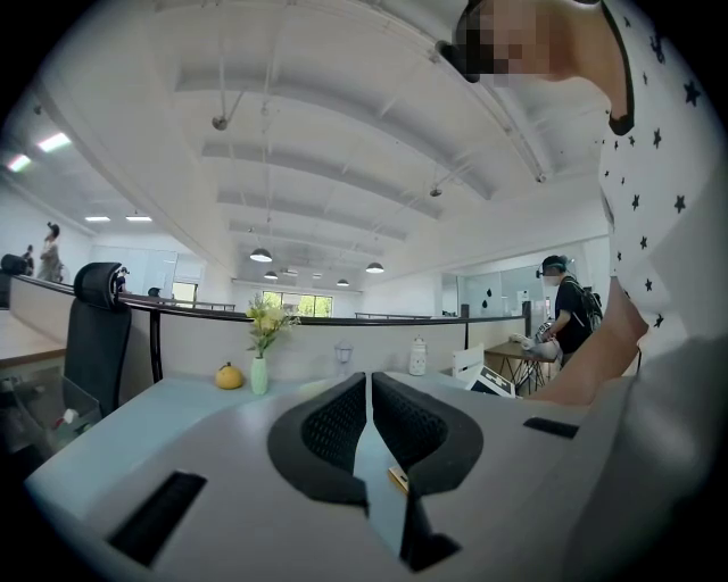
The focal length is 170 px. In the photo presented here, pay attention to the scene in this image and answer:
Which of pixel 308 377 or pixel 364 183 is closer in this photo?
pixel 308 377

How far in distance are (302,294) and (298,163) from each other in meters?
3.830

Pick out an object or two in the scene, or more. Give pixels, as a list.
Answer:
- calculator (397, 479)

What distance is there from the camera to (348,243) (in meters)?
5.886

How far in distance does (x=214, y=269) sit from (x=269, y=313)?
545.5 centimetres

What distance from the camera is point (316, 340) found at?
70.7 centimetres

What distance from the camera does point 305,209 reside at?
4266 millimetres

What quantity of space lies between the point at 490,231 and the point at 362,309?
14.380 feet

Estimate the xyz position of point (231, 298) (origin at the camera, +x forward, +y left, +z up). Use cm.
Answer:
(490.1, 450.3, -30.3)

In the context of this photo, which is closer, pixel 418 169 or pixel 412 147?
pixel 412 147

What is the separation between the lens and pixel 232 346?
0.545m

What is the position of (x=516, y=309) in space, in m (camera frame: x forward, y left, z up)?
(3.888, -4.255, -0.574)

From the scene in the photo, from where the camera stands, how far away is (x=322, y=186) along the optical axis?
3519 millimetres

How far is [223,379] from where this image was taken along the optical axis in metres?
0.443

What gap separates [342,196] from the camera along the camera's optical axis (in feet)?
12.632

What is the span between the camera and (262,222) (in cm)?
448.2

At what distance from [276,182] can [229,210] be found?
6.006ft

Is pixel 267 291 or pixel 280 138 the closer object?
pixel 280 138
